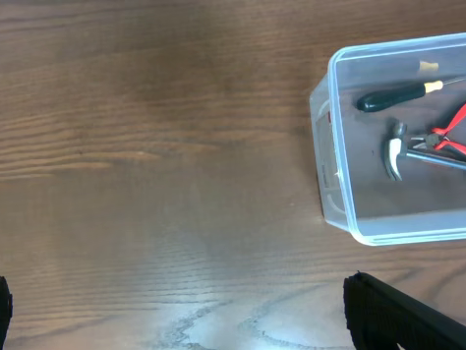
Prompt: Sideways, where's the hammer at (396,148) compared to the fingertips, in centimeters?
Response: 24.5 centimeters right, roughly.

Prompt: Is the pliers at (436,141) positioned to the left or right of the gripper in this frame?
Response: Right, judging by the image.

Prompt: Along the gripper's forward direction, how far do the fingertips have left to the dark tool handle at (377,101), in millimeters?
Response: 304 millimeters from the fingertips.

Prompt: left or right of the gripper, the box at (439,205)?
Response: Confirmed: right.

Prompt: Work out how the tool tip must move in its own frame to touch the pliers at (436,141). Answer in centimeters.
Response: Go 29.3 centimeters right, 5.4 centimeters down and 28.8 centimeters forward.

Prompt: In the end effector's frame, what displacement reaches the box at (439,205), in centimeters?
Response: In gripper coordinates, the offset from the fingertips to the box at (439,205) is 30.0 centimeters right, 12.6 centimeters down and 25.6 centimeters forward.

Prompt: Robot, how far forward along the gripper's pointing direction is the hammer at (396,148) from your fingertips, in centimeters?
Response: Estimated 28.2 centimeters.

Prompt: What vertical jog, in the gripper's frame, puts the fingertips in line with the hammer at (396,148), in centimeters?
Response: The gripper's vertical error to the hammer at (396,148), expressed in its own frame, is 6.2 centimeters down.

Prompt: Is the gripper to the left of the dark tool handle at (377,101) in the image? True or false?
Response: True.

